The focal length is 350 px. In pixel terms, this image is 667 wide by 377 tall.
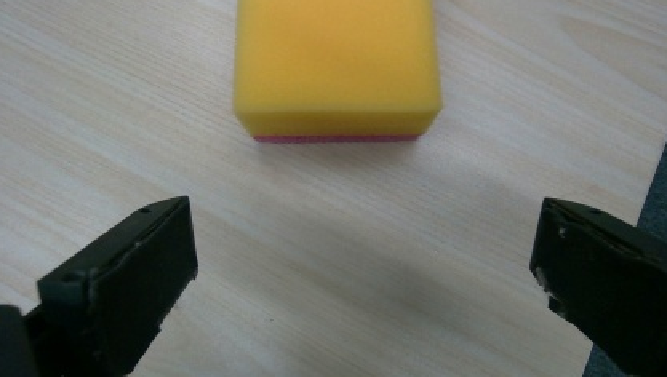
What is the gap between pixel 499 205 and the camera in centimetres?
13.7

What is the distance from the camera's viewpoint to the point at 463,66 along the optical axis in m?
0.149

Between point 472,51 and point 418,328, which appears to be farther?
point 472,51

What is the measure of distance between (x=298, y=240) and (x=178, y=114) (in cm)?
7.4

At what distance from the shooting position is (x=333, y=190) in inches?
5.50

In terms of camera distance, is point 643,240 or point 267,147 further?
point 267,147

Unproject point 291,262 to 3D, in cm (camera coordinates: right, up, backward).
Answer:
(-1.6, -2.9, -13.5)

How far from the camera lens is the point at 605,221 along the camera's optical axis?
0.073 metres

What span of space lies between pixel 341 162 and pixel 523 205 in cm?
7.4

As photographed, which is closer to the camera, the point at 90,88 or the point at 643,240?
the point at 643,240

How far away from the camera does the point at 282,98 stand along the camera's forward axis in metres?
0.110

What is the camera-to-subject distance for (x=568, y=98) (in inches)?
5.72

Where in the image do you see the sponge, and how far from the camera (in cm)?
(336, 63), 11.1 cm

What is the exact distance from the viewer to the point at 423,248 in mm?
135

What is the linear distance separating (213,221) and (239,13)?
77mm

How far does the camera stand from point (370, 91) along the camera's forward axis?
0.110 meters

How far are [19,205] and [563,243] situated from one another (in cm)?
19.0

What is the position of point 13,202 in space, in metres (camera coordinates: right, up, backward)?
(-0.131, -0.006, -0.141)
